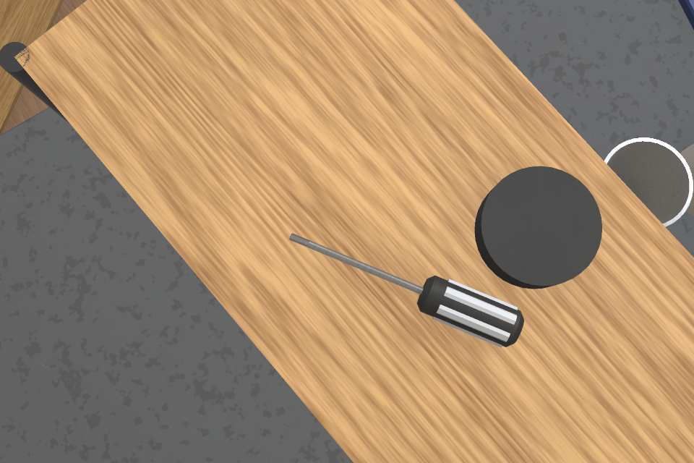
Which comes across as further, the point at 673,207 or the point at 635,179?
the point at 635,179

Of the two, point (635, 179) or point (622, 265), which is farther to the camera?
point (635, 179)

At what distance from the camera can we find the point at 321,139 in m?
0.416

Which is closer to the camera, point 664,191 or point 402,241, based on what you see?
point 402,241

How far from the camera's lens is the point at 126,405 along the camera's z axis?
2.268 ft

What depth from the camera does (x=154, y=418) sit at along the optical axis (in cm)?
69.0

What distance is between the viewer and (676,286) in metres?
0.406

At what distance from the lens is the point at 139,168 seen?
16.27 inches

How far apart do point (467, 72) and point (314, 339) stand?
164 millimetres

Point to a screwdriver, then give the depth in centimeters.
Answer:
[449,302], 38.3 centimeters

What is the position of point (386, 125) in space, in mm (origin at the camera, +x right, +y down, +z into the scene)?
(21, -56, 418)

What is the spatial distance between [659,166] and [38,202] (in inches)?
21.59

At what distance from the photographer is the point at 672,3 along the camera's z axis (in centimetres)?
75.1

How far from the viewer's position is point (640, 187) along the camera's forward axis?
700mm

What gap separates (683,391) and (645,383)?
0.063ft

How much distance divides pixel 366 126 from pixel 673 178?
0.348 meters

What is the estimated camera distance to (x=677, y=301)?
405 millimetres

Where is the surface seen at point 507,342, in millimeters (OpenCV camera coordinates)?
(79, 54, 384)
